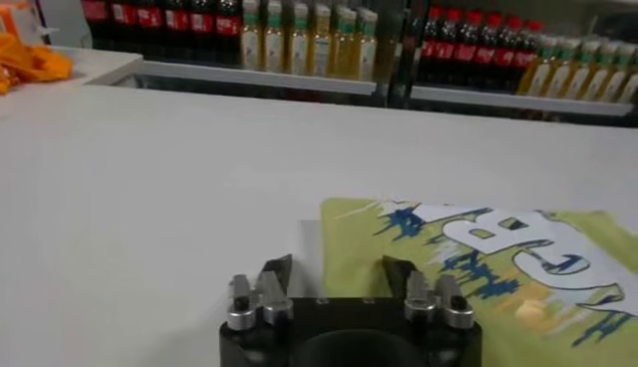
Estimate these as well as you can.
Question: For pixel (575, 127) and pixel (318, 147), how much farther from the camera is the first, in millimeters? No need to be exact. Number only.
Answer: 216

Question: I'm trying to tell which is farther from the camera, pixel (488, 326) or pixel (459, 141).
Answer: pixel (459, 141)

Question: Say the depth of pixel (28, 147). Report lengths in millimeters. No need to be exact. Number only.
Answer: 338

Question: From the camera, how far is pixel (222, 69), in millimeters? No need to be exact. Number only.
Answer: 983

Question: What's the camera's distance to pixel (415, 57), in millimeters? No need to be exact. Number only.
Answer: 954

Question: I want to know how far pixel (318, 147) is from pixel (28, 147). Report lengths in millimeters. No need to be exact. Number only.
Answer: 312

